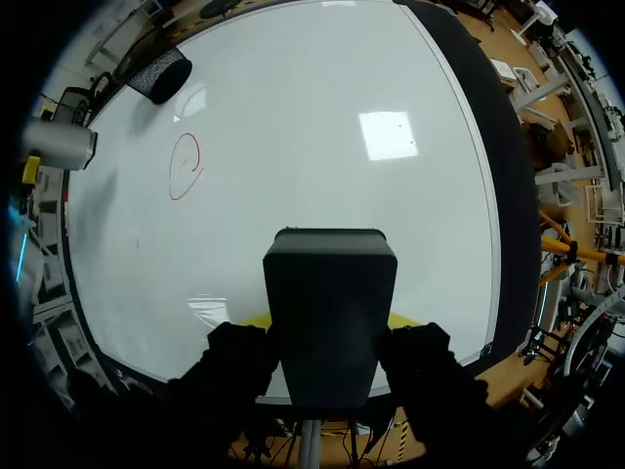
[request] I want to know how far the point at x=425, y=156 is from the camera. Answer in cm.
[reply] 17.6
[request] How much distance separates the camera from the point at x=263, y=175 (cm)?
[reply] 18.1
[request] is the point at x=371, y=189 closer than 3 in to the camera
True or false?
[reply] False
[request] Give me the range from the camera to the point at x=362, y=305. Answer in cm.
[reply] 7.8
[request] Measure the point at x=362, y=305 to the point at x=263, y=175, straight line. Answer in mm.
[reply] 152
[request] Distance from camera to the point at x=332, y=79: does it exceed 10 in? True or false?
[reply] False
